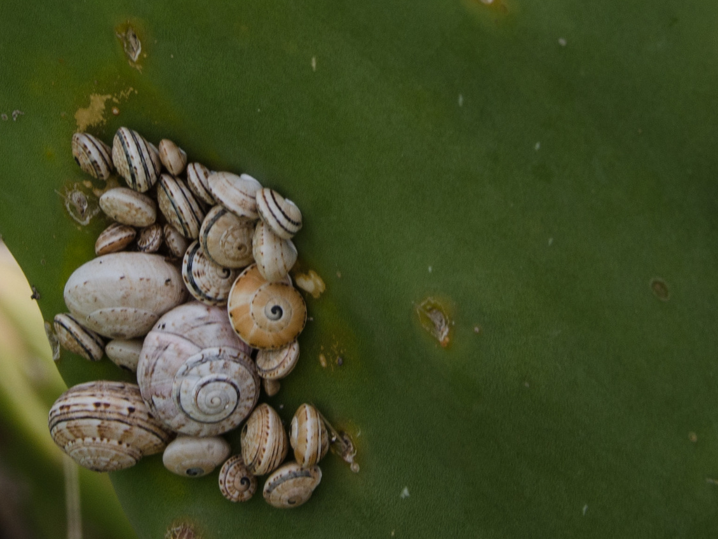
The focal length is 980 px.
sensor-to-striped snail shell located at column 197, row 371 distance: 14cm
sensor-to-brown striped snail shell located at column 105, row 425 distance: 14cm
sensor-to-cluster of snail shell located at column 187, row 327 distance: 14cm
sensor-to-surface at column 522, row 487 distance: 13cm
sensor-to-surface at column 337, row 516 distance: 14cm
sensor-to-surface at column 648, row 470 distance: 13cm
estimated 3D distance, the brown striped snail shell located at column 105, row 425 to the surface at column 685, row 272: 8cm
